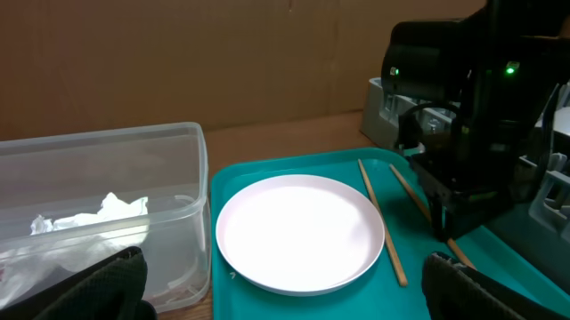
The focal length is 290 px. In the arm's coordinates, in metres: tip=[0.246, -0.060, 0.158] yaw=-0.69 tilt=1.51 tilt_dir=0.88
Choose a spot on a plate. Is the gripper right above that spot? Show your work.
Plate: pixel (299, 226)
Going straight down, the gripper lands: below the picture
Gap right in the picture ≈ 0.018 m
Gap up in the picture ≈ 0.195 m
Picture right, in the arm's axes = (cos(yaw), sin(yaw)) = (cos(-0.69), sin(-0.69)) = (0.771, -0.637)
Picture up, in the arm's axes = (-sin(yaw), cos(yaw)) = (0.637, 0.771)
Move = gap right × picture right + gap up × picture up = 0.018 × (0.771, -0.637) + 0.195 × (0.637, 0.771) = (0.138, 0.139) m
New position = tip + move = (0.246, -0.060) + (0.138, 0.139) = (0.384, 0.079) m
Length of the move = √(0.138² + 0.139²) = 0.196 m
Lined up (within 0.02 m)? 0.196 ≥ 0.02, so no
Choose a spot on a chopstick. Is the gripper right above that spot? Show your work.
Chopstick: pixel (396, 263)
Going straight down, the gripper lands: below the picture
Gap right in the picture ≈ 0.116 m
Gap up in the picture ≈ 0.141 m
Picture right, in the arm's axes = (cos(yaw), sin(yaw)) = (cos(-0.69), sin(-0.69)) = (0.771, -0.637)
Picture up, in the arm's axes = (-sin(yaw), cos(yaw)) = (0.637, 0.771)
Move = gap right × picture right + gap up × picture up = 0.116 × (0.771, -0.637) + 0.141 × (0.637, 0.771) = (0.179, 0.035) m
New position = tip + move = (0.246, -0.060) + (0.179, 0.035) = (0.425, -0.025) m
Length of the move = √(0.179² + 0.035²) = 0.182 m
Lined up (within 0.02 m)? 0.182 ≥ 0.02, so no
